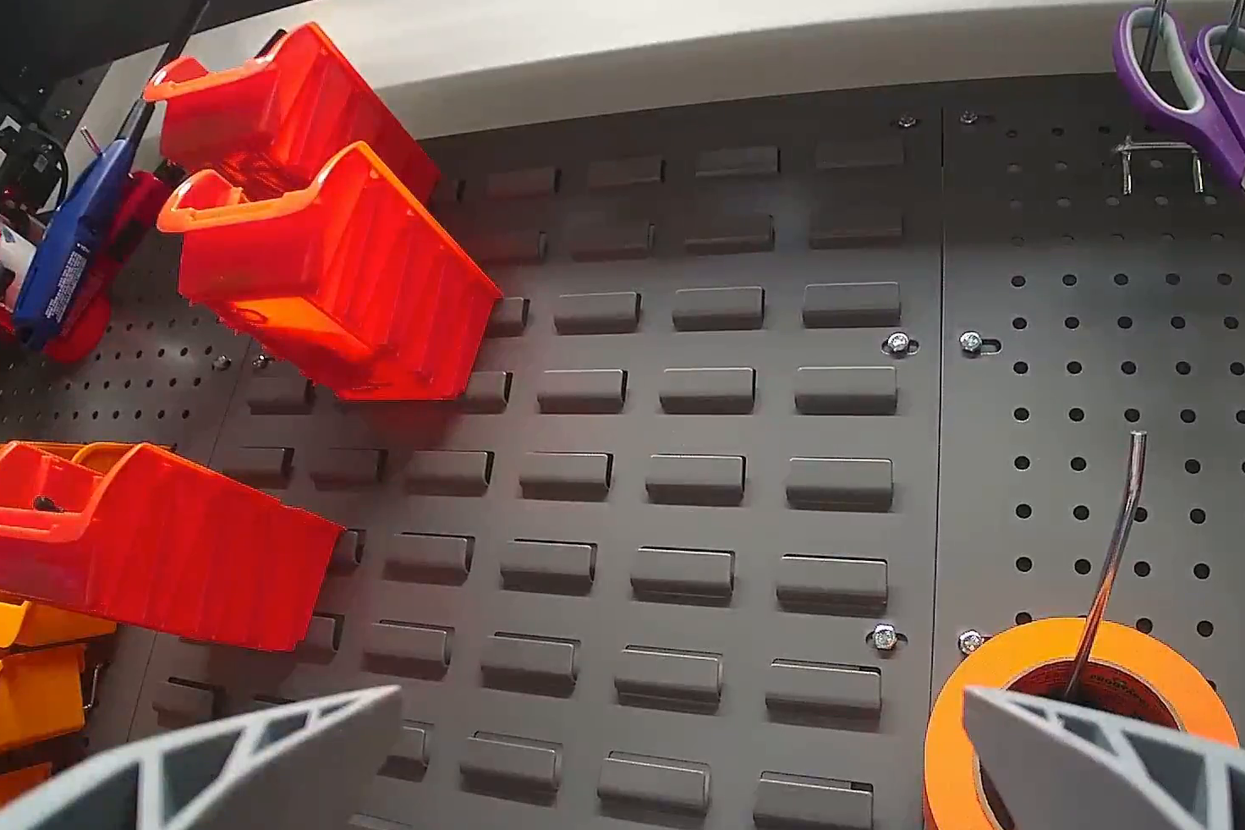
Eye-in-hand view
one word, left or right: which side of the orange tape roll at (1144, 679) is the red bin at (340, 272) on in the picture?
left
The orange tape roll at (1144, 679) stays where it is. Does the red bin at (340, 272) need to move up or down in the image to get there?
down
